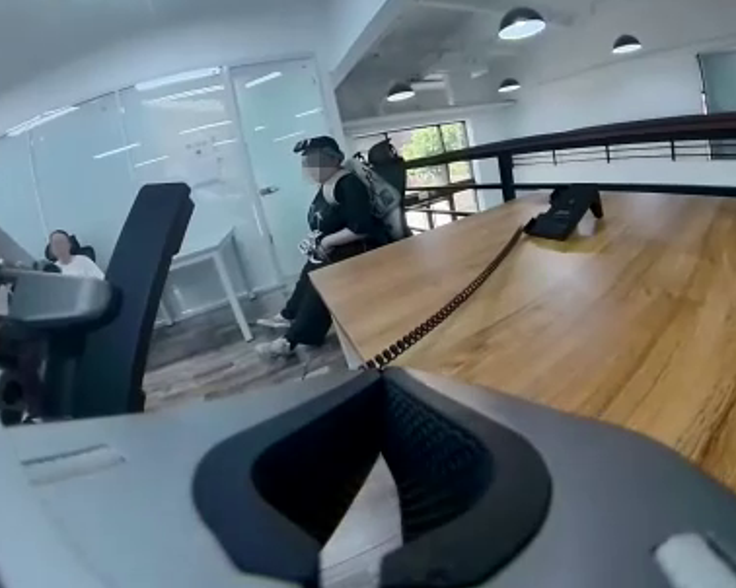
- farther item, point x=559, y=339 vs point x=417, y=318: point x=417, y=318
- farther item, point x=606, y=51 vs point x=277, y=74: point x=606, y=51
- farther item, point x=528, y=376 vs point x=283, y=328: point x=283, y=328
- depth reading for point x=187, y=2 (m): 1.79
